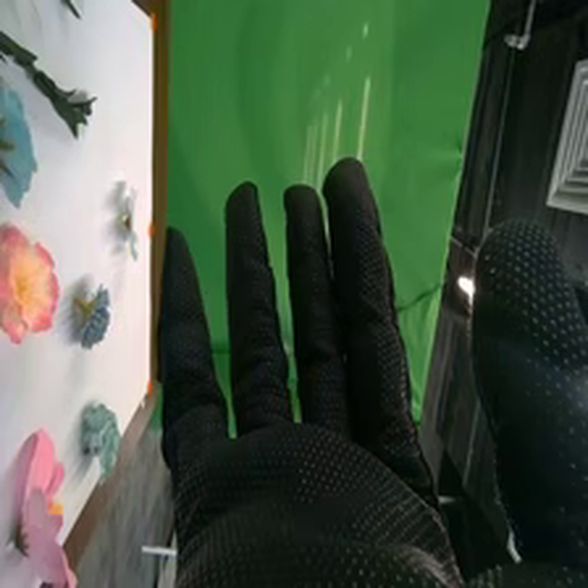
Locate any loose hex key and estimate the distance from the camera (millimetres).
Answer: loose hex key not visible
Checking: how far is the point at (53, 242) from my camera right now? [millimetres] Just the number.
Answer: 240
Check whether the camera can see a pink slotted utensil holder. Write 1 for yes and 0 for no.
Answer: 0
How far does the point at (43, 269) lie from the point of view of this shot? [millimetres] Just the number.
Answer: 210
